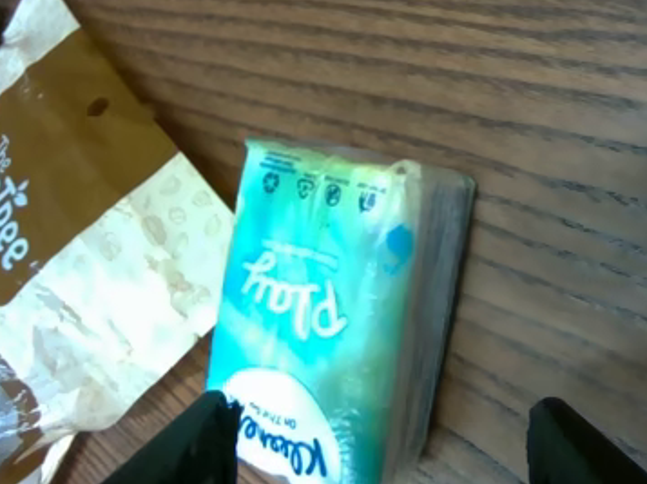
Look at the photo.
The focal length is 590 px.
Q1. Moving the snack bag at (64, 220) toward the teal packet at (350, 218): is that a move to the left or to the right in this view?
A1. right

Q2. Looking at the photo, should the gripper move up or down to increase its distance from the teal packet?
A2. down

